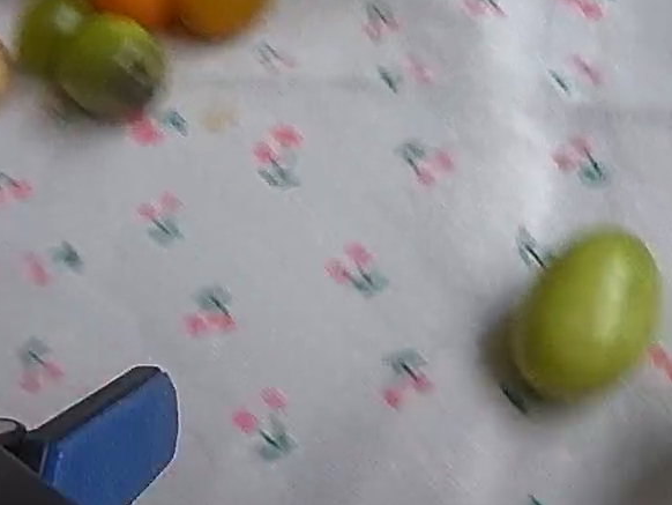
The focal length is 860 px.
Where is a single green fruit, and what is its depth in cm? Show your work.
Position in the image: (585, 314)
Endpoints: (522, 383), (652, 253)
Size in pixels = √((652 − 522)² + (383 − 253)²) = 184 px
Actual size ≈ 3.6 cm
Distance = focal length × actual size ÷ size in pixels = 860 × 3.6 ÷ 184 = 16.8 cm
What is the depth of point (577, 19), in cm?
24.0
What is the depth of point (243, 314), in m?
0.185
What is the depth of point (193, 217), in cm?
20.5
